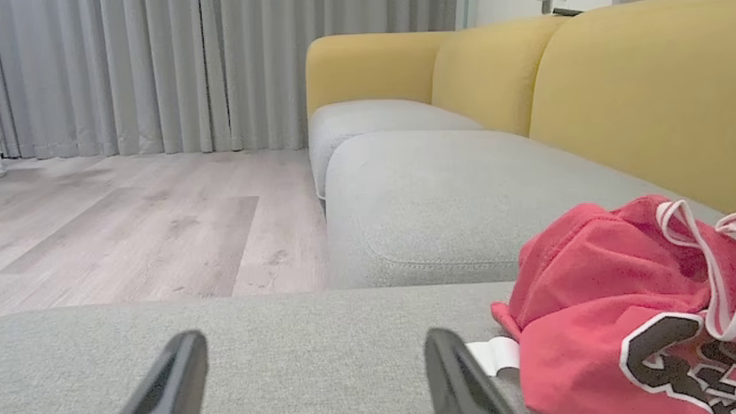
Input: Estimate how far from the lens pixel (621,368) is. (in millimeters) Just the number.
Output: 261
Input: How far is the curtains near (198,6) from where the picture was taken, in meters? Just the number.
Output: 3.587
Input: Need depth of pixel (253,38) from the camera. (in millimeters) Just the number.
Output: 3668
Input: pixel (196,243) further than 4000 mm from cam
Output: no
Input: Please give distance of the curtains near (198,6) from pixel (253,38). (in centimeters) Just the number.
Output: 37.8
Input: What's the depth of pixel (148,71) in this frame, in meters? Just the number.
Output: 3.625
